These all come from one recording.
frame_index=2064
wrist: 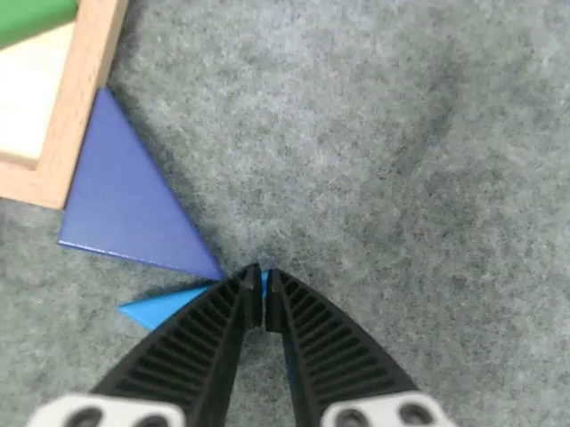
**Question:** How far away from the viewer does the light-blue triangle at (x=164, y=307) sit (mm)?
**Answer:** 120 millimetres

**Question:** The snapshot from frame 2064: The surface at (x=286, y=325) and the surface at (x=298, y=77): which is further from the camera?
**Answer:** the surface at (x=298, y=77)

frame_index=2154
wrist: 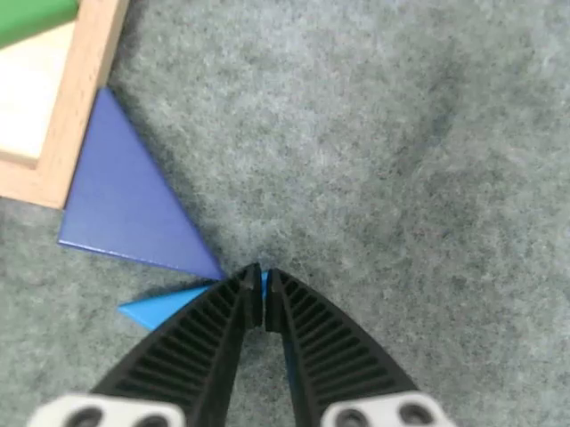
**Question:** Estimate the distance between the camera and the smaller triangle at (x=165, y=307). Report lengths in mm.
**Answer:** 119 millimetres

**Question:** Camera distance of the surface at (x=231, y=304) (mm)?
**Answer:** 115 millimetres

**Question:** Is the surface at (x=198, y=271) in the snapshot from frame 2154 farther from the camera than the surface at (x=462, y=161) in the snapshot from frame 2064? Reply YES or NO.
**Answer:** NO

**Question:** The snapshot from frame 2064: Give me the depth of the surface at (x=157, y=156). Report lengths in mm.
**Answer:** 127 millimetres

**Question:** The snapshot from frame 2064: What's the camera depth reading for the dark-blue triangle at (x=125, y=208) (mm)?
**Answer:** 117 millimetres

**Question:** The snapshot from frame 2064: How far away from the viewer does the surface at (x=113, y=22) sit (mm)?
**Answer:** 116 millimetres

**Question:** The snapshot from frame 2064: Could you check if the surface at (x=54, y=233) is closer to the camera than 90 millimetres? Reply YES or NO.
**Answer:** NO

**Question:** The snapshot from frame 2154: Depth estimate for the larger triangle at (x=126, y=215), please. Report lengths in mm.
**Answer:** 117 millimetres

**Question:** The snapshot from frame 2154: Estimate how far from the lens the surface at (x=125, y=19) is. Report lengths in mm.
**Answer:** 125 millimetres

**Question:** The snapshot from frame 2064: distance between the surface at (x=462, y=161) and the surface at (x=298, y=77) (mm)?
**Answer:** 64 millimetres

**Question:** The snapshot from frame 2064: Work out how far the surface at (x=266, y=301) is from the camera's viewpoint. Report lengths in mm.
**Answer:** 122 millimetres

